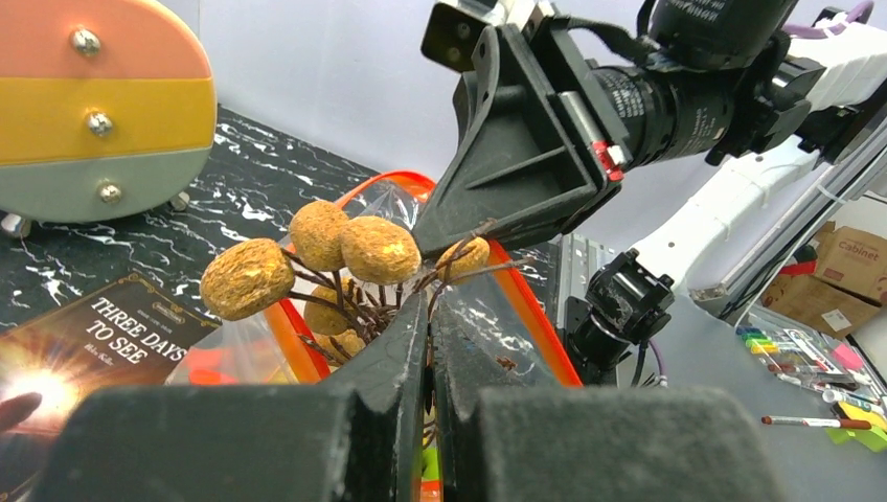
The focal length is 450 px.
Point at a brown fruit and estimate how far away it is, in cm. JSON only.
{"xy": [380, 250], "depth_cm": 13.0}
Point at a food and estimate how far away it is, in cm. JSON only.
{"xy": [318, 222], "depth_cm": 14.2}
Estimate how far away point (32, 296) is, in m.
0.41
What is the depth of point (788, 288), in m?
2.41
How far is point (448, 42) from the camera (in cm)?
26.6
